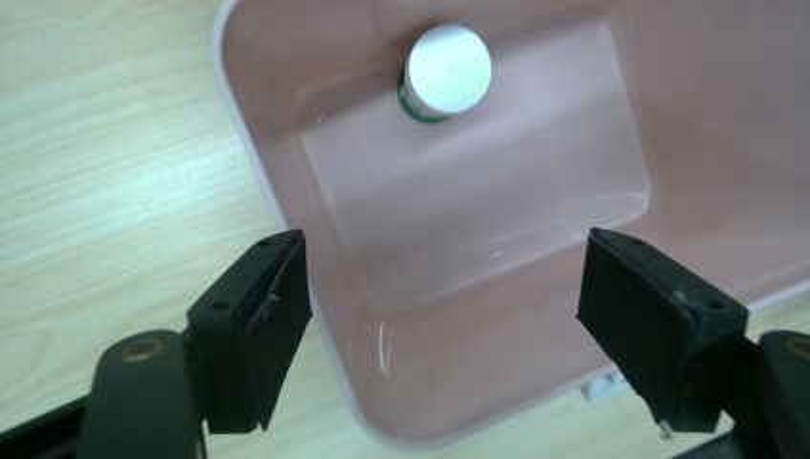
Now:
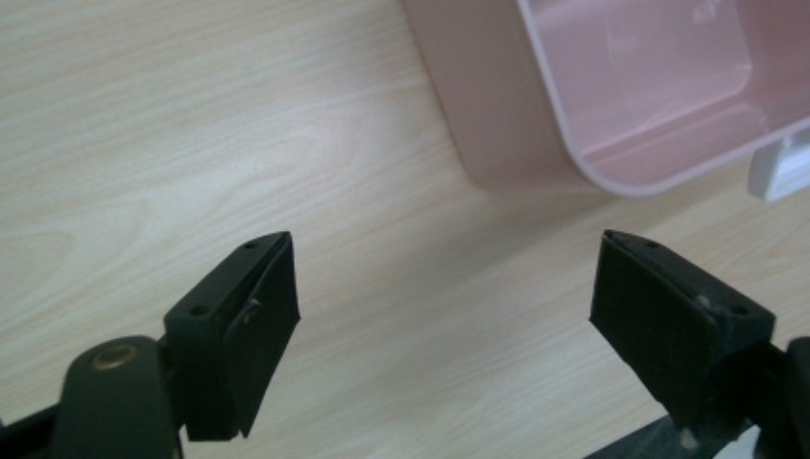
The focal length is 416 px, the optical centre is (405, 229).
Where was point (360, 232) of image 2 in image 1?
hidden
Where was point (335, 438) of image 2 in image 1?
out of view
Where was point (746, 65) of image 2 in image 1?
[647, 191]
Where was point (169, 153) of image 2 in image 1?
[68, 286]
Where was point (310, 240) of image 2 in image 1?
hidden
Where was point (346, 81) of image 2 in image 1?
[242, 215]
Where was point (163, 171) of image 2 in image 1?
[63, 302]
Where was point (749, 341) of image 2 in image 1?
on the gripper
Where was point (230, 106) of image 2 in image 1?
[127, 241]
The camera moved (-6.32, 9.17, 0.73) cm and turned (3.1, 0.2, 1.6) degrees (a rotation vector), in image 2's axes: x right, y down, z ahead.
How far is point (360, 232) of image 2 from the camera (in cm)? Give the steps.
Same point in image 1: hidden, so can't triangulate
Estimated depth: about 24.2 cm
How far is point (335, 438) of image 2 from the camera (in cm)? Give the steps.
Same point in image 1: out of view, so can't triangulate
Estimated depth: about 24.8 cm
